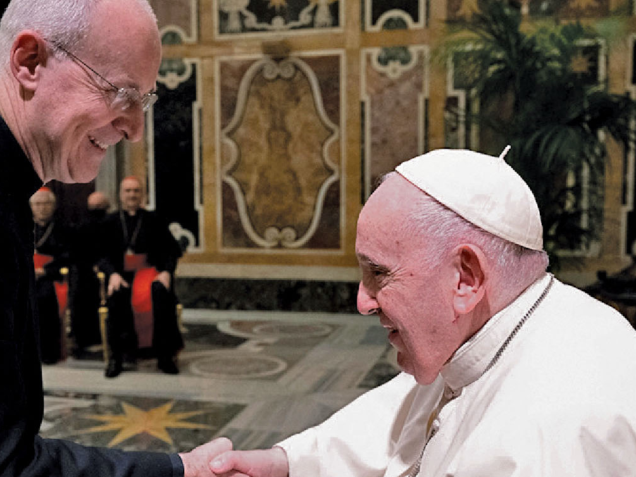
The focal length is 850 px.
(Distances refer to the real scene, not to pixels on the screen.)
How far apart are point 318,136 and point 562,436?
286 inches

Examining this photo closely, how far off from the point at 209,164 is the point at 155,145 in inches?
23.8

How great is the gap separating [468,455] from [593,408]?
0.72 feet

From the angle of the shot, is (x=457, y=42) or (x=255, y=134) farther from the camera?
(x=255, y=134)

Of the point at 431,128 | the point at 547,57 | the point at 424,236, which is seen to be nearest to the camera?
the point at 424,236

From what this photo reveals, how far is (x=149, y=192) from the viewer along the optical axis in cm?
881

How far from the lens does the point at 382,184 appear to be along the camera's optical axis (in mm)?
1702

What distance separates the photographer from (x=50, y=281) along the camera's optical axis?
21.5 feet

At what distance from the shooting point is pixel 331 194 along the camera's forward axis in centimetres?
850

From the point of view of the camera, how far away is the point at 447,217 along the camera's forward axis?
62.7 inches

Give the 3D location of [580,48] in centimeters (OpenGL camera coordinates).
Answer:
(224, 163, -740)

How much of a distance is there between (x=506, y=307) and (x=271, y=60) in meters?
7.19

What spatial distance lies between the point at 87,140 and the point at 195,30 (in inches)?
286

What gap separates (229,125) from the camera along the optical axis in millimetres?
8626

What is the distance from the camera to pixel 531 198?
1664mm

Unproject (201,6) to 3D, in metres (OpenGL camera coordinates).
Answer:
(-1.18, 2.36, -8.59)

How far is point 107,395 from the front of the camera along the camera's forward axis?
5.65 metres

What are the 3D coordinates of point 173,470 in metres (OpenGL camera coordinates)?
(-0.30, -0.48, -1.73)

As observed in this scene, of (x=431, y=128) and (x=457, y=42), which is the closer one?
(x=457, y=42)

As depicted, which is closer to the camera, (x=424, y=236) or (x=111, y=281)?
(x=424, y=236)

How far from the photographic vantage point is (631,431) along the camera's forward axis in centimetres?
140

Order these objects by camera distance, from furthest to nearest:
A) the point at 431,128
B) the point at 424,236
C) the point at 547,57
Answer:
the point at 431,128, the point at 547,57, the point at 424,236

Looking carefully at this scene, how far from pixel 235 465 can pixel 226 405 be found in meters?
3.42
